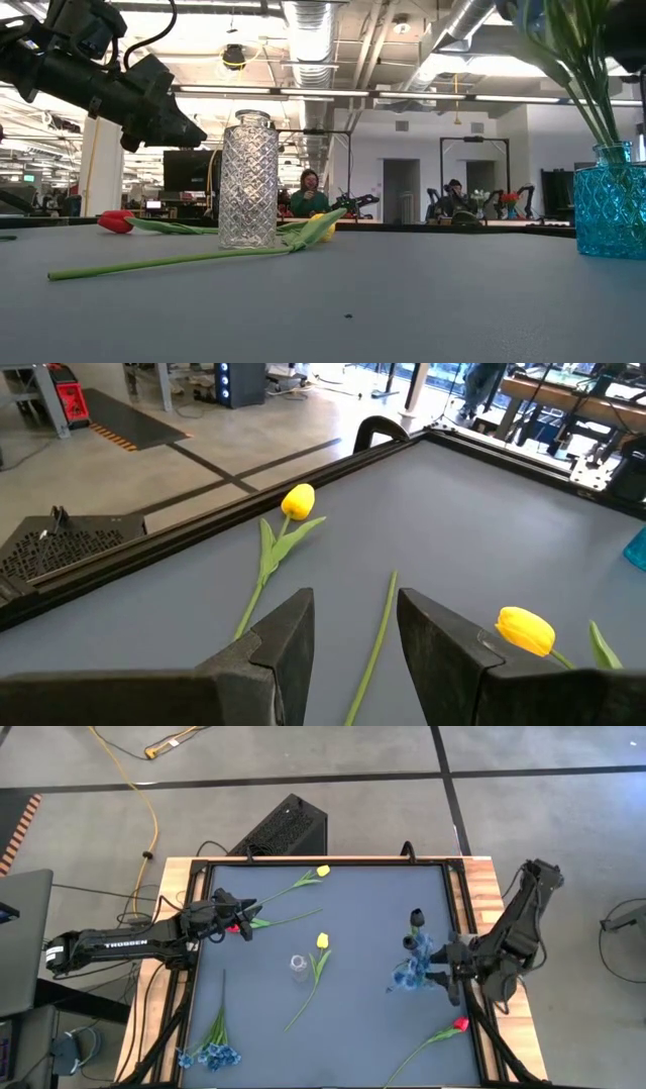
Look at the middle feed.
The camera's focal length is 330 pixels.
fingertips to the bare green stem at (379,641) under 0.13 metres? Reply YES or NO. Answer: NO
